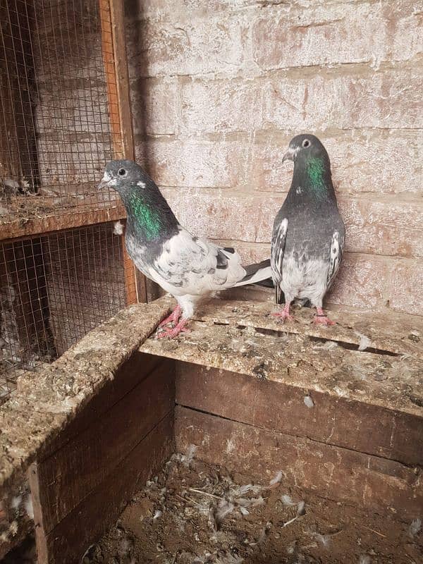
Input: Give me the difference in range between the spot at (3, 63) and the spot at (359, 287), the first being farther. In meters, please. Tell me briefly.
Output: Approximately 0.197 m.
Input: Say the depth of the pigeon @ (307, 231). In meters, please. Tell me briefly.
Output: 0.748 m.
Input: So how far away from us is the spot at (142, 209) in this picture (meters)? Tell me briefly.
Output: 0.715 m, roughly.
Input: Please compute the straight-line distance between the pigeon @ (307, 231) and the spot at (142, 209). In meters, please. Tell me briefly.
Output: They're about 0.255 m apart.
